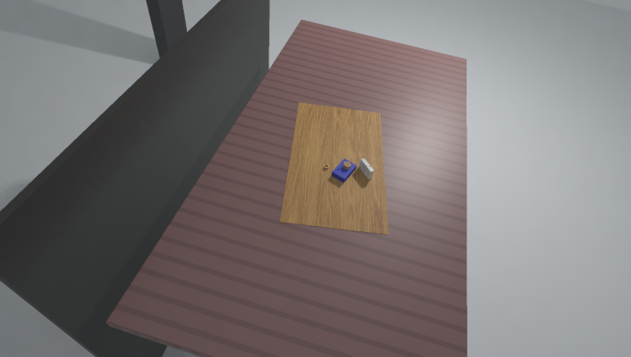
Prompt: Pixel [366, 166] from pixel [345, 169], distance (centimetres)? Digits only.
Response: 6

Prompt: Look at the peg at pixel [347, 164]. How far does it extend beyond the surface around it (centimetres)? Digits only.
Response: 1

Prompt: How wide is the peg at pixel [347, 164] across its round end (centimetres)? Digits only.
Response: 2

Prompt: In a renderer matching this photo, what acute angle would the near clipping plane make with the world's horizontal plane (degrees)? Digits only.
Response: 41

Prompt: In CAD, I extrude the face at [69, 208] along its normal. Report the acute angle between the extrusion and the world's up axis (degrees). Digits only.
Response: 90

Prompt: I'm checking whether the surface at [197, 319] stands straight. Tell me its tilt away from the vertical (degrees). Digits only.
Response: 90

